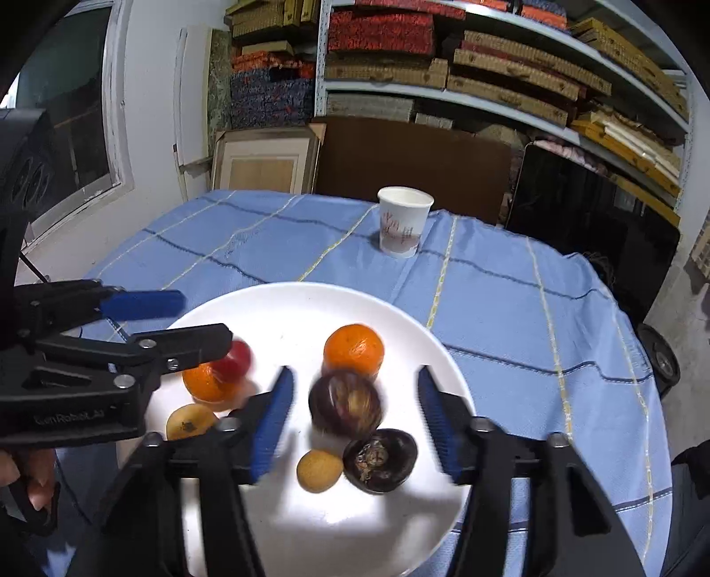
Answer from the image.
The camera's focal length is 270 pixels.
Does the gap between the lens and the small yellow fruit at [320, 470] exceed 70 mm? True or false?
True

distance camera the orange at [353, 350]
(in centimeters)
19.3 cm

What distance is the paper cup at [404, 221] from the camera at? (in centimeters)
33.3 cm

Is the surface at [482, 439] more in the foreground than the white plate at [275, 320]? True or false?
True

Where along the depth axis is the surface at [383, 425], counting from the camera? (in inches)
7.2 in

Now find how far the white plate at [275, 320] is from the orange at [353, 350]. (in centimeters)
9.1 cm

